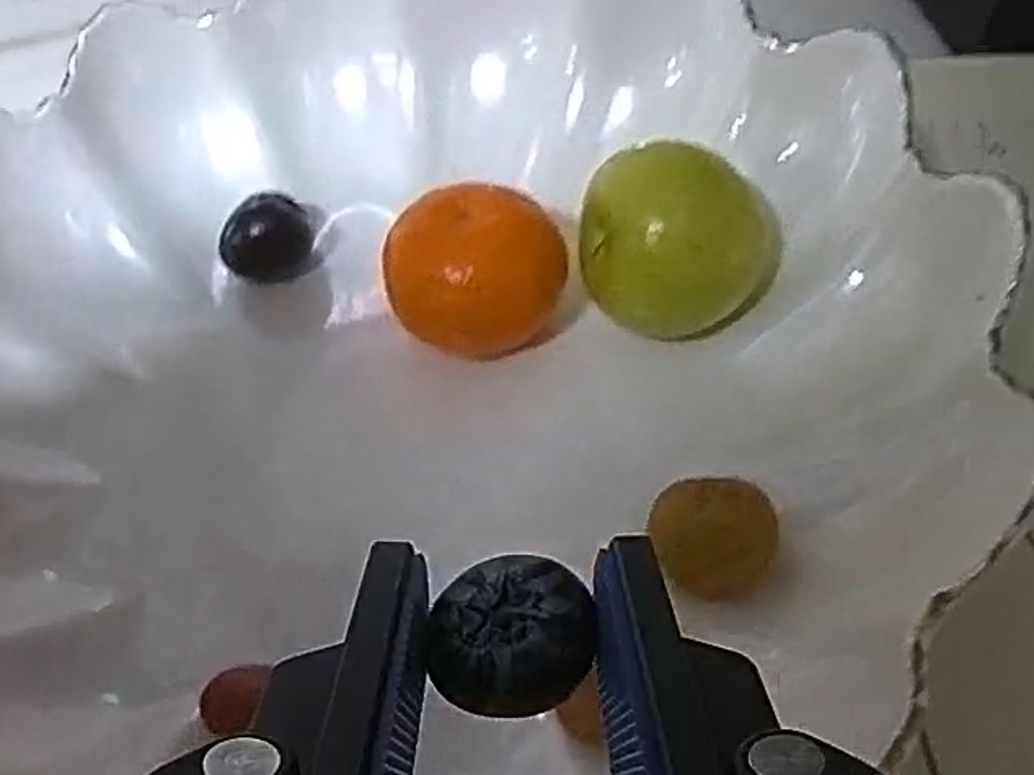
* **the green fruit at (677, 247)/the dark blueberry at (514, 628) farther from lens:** the green fruit
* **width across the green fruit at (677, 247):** 0.049 metres
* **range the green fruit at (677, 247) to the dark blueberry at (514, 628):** 0.137 metres
